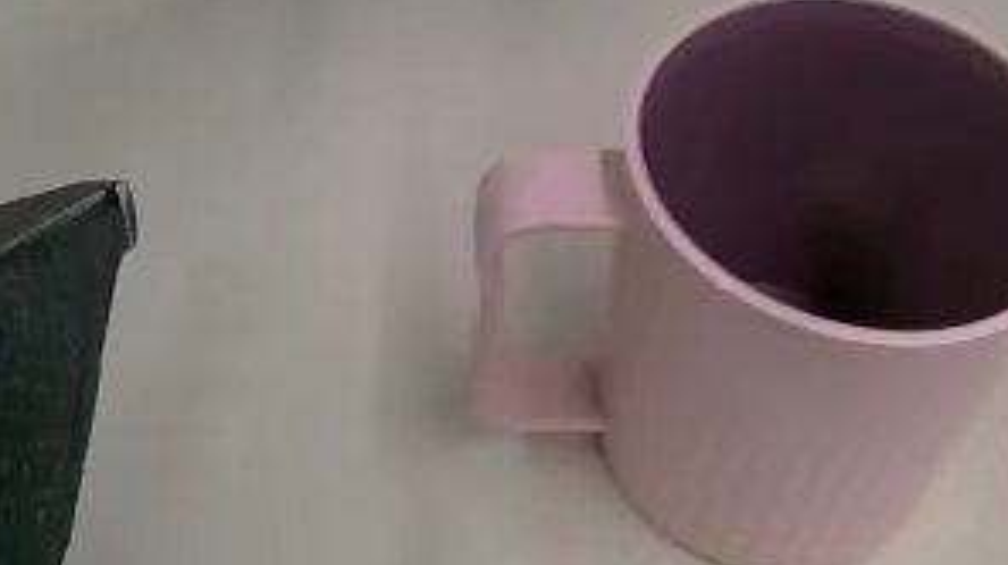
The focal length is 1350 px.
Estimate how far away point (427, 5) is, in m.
0.392
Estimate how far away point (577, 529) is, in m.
0.287
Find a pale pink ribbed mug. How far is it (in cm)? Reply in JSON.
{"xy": [744, 423], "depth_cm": 23.3}
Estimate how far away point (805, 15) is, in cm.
24.3
